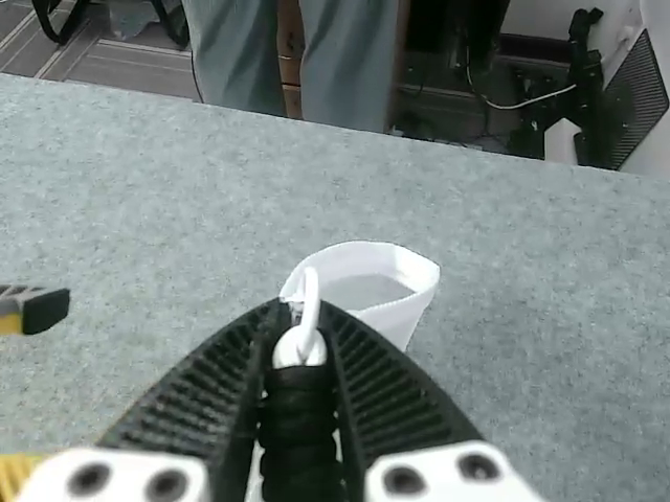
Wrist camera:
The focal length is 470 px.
Do you think the spot at pixel [611, 159] or the spot at pixel [436, 359] is closer to the camera? Answer: The spot at pixel [436, 359].
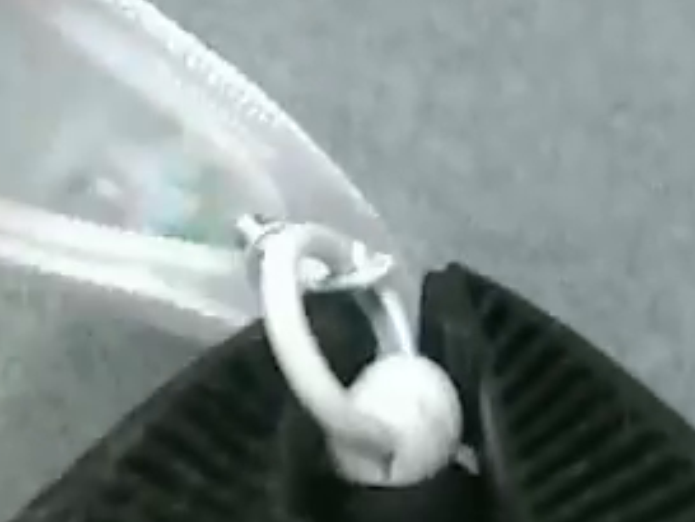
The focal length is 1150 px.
Do you think the spot at pixel [324, 273] or the spot at pixel [500, 148] is closer to the camera? Answer: The spot at pixel [324, 273].
